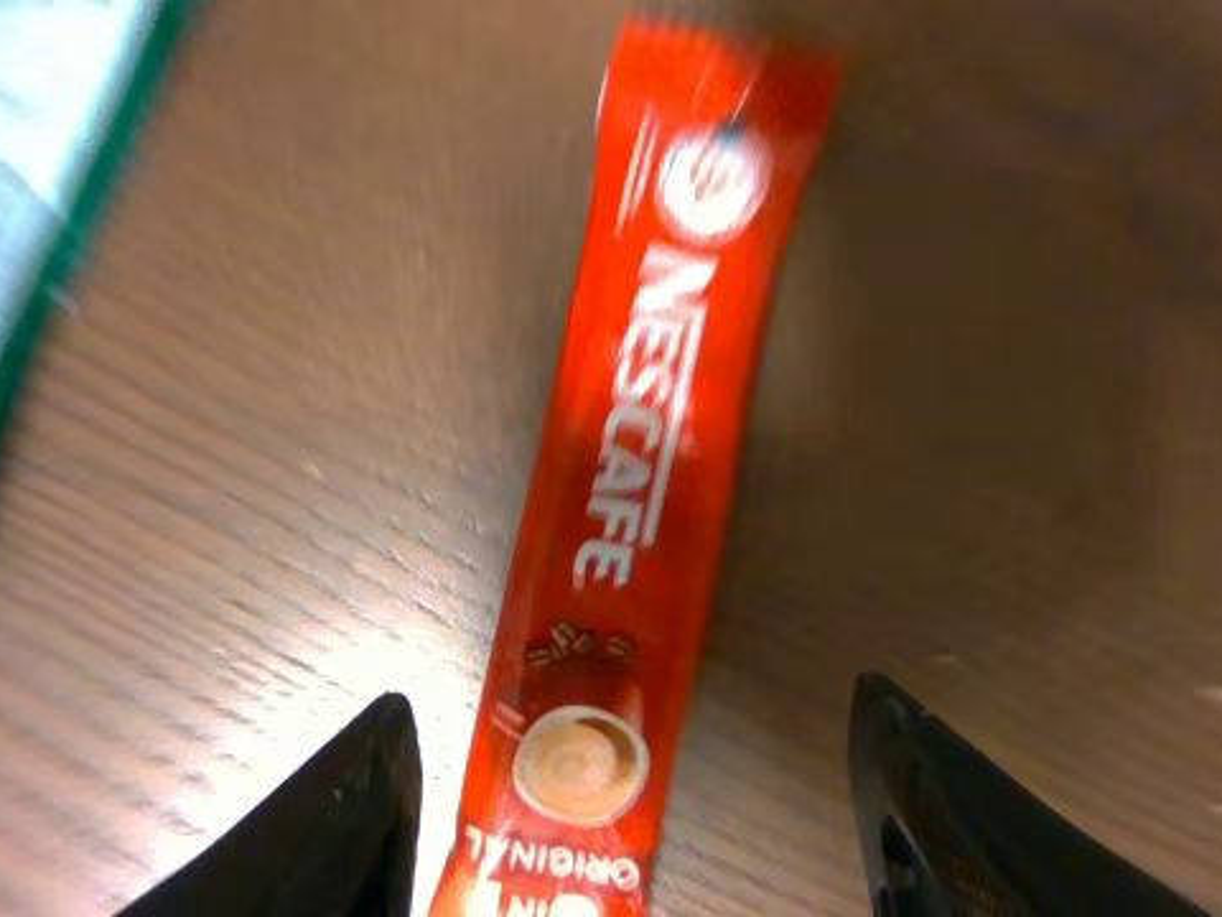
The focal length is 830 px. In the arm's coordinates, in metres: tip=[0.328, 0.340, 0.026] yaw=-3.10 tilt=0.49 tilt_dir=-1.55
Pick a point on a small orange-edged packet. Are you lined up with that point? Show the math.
Small orange-edged packet: at (716, 103)
Spot straight below the gripper: (614, 712)
Error right in the image ≈ 0.015 m
Error up in the image ≈ 0.086 m
Image right, in the arm's axes = (cos(yaw), sin(yaw)) = (cos(-3.10), sin(-3.10)) = (-0.999, -0.042)
Image up, in the arm's axes = (-sin(yaw), cos(yaw)) = (0.042, -0.999)
Move = error right · image right + error up · image up = 0.015 · (-0.999, -0.042) + 0.086 · (0.042, -0.999) = (-0.011, -0.087) m
Target = tip + move = (0.328, 0.340) + (-0.011, -0.087) = (0.317, 0.253) m
Distance to move = √((-0.011)² + (-0.087)²) = 0.088 m
Lined up (within 0.02 m)? 0.088 ≥ 0.02, so no
